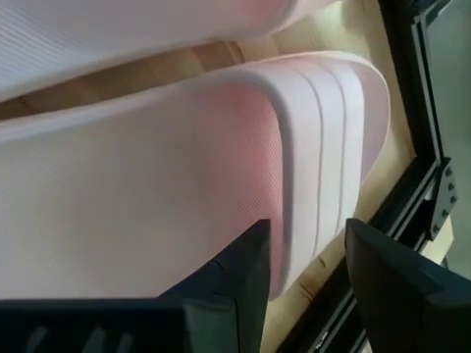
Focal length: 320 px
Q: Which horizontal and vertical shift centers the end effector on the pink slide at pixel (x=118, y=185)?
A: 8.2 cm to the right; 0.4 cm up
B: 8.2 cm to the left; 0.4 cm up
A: B
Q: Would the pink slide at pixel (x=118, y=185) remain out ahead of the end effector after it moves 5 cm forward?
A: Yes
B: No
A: B
